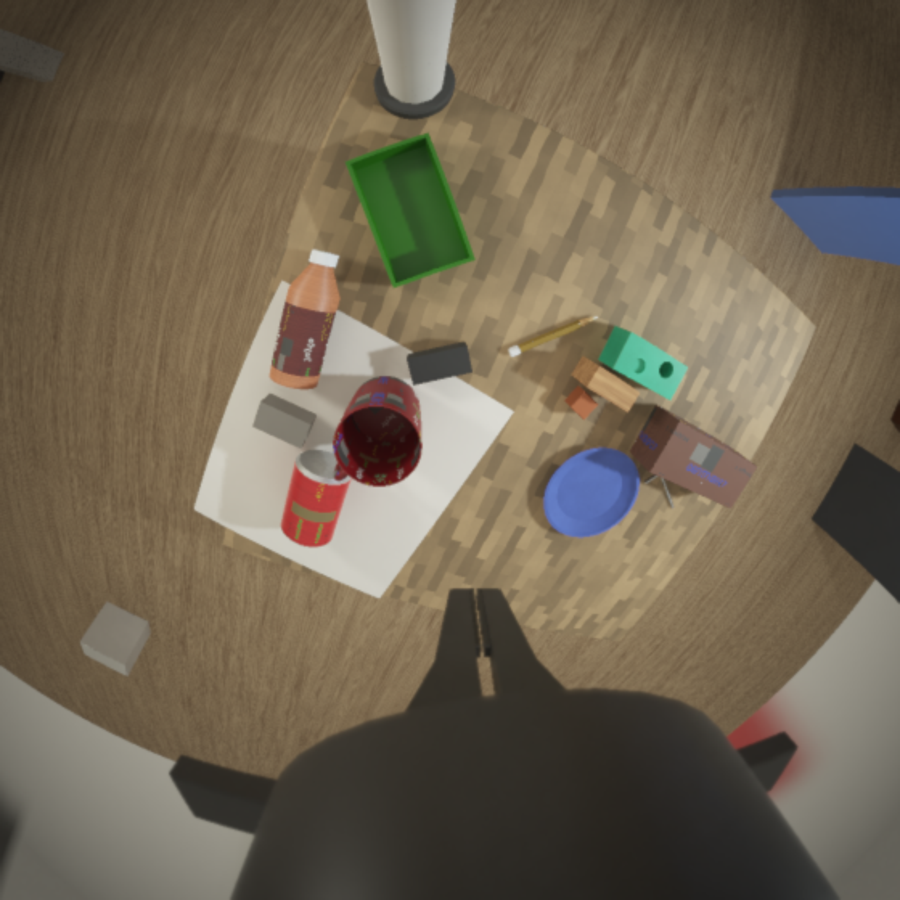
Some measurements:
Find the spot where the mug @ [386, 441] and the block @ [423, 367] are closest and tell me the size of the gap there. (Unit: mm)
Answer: 8
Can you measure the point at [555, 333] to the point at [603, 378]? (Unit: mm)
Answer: 79
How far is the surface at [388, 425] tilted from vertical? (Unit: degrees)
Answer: 90
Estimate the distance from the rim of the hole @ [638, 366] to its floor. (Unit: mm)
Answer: 5
